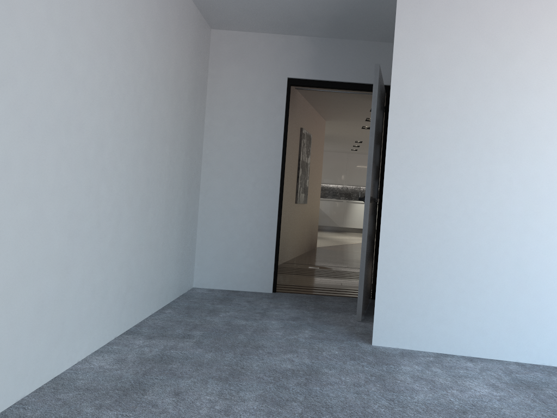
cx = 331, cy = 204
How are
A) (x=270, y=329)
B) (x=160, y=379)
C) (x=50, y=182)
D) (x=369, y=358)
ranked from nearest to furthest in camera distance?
(x=50, y=182), (x=160, y=379), (x=369, y=358), (x=270, y=329)

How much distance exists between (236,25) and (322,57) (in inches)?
33.6

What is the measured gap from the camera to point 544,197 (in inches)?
118

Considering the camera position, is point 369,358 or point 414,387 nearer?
point 414,387

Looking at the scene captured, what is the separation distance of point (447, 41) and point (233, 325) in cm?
242

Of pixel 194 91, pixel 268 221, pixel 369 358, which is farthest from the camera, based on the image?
pixel 268 221

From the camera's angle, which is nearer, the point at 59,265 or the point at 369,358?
the point at 59,265

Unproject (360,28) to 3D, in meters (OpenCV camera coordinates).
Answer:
(0.27, -1.58, 4.31)

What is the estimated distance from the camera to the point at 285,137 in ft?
15.3

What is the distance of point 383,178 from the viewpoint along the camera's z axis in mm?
4669

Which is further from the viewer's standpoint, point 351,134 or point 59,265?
point 351,134

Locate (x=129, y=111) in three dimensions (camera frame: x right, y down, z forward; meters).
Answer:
(-1.22, -0.56, 2.89)

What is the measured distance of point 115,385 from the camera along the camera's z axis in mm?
2224

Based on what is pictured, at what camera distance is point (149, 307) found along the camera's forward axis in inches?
137

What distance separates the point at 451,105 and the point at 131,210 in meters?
2.15

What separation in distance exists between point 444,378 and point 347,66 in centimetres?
307

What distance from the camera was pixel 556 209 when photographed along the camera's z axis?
300 centimetres

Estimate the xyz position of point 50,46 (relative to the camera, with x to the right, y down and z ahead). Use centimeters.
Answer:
(-120, -68, 205)

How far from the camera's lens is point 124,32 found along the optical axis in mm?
2749

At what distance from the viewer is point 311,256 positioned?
7.86 m

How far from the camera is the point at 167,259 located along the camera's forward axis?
3794mm

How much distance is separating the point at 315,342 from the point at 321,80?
260cm

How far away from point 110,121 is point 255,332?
1.62m
